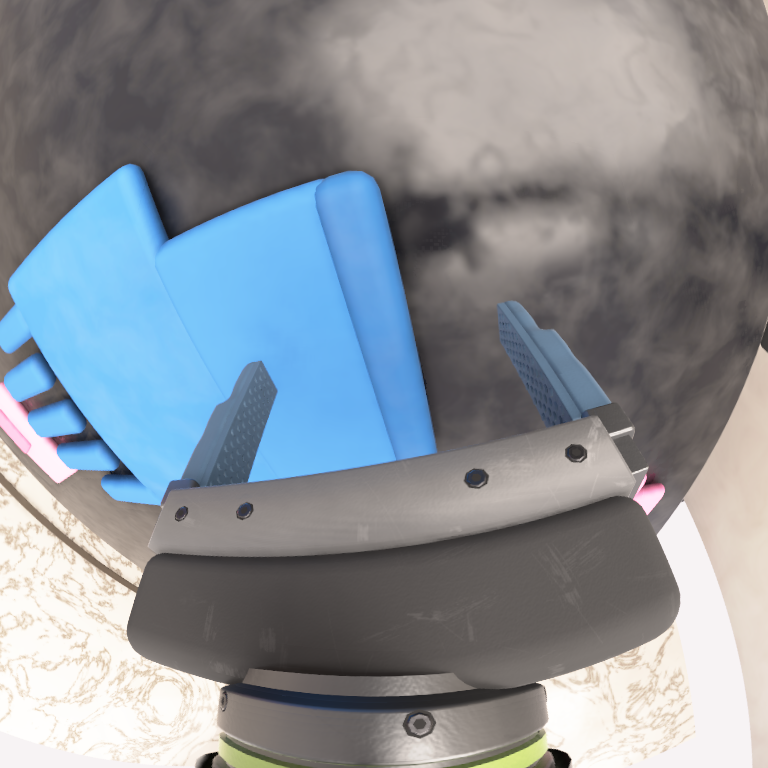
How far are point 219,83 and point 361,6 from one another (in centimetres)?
8.5

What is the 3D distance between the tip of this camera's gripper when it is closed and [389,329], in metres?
0.032

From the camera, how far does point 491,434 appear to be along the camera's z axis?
263 mm

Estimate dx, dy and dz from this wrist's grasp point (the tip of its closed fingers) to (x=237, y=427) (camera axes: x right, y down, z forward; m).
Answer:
(-0.055, 0.033, -0.030)

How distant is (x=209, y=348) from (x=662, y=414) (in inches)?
14.84

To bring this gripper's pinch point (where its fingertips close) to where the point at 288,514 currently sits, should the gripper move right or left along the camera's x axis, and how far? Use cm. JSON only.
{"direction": "left", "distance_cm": 1.7}

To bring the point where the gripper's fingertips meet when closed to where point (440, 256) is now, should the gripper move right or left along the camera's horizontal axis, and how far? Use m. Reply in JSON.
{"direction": "right", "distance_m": 0.034}

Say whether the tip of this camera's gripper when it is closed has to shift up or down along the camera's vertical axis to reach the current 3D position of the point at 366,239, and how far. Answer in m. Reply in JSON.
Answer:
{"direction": "up", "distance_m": 0.053}

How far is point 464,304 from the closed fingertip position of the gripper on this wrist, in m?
0.074

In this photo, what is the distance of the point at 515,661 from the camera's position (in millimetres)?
34

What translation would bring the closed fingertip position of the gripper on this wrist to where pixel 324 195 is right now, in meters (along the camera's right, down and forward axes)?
(-0.025, -0.072, -0.013)

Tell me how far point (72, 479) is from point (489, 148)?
0.737 m

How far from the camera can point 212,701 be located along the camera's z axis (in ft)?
3.423

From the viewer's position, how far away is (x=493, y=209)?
0.160m

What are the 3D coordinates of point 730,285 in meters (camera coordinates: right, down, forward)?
(0.270, -0.077, 0.157)

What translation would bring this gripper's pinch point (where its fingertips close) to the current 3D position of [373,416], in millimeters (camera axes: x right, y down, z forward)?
(-5, 38, 73)

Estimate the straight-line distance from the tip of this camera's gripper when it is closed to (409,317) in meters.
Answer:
0.045

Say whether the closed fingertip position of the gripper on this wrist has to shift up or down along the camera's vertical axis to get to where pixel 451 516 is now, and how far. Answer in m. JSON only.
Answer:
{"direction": "down", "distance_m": 0.039}

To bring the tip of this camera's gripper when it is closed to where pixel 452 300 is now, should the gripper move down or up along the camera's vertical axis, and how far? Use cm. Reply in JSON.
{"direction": "up", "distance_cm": 3.4}

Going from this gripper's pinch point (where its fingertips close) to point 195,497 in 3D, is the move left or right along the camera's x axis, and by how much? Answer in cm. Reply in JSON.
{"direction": "left", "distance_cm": 4.6}
